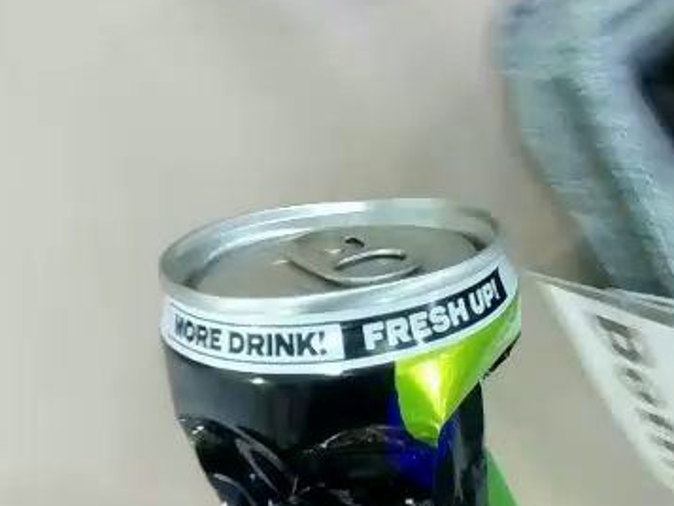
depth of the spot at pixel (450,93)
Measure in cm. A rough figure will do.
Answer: 21 centimeters.
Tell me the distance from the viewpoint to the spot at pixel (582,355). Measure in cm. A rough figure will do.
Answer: 24 centimeters.
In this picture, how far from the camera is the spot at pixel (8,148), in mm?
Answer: 224 millimeters.
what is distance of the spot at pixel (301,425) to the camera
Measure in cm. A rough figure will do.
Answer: 11 centimeters.
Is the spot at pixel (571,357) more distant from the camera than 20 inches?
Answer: No.
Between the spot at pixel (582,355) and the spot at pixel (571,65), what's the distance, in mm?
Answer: 132 millimeters.
